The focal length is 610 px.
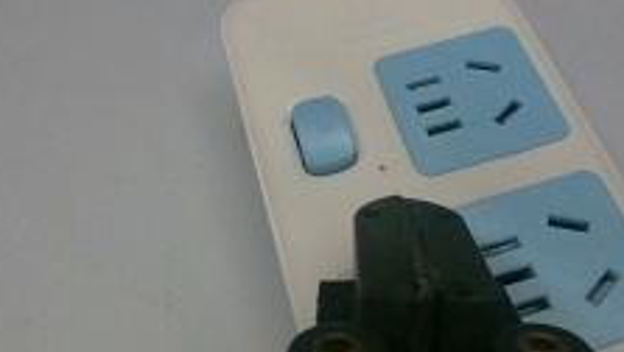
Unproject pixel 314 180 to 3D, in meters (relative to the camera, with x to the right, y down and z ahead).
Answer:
(0.001, 0.001, 0.125)

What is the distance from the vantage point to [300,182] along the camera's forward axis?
12.5 centimetres

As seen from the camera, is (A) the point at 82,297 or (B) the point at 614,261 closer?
(B) the point at 614,261

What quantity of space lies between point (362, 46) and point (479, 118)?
0.110 ft

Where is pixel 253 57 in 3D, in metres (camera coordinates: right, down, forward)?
(-0.013, -0.028, 0.146)

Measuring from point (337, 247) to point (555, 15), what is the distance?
11.5 centimetres

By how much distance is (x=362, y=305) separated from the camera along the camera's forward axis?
73 mm

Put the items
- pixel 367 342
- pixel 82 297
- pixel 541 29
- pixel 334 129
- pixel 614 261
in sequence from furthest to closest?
pixel 541 29, pixel 82 297, pixel 334 129, pixel 614 261, pixel 367 342

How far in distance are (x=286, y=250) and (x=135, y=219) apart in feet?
0.192

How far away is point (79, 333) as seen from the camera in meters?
0.144

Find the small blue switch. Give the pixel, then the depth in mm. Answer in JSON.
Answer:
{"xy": [325, 135], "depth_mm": 128}

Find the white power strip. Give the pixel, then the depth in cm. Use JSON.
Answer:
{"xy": [317, 51], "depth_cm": 14.4}

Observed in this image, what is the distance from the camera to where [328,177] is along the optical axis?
4.92 inches

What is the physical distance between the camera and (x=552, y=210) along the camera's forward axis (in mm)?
114

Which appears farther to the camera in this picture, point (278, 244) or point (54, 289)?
point (54, 289)

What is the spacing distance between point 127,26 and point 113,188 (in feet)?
0.202

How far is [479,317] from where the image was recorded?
7.0 cm

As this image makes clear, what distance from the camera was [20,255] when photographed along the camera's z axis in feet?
0.518

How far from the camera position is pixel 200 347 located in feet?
0.455
